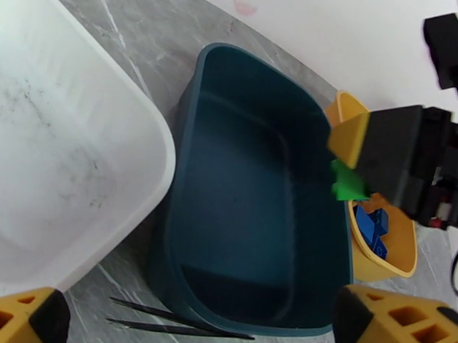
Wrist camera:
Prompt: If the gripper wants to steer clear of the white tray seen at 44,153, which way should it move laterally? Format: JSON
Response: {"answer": "right"}

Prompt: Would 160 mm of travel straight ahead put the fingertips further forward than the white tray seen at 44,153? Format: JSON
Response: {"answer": true}

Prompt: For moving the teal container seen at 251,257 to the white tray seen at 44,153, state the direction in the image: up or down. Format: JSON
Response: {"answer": "up"}

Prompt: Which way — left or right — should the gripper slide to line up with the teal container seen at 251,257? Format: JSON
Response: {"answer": "right"}

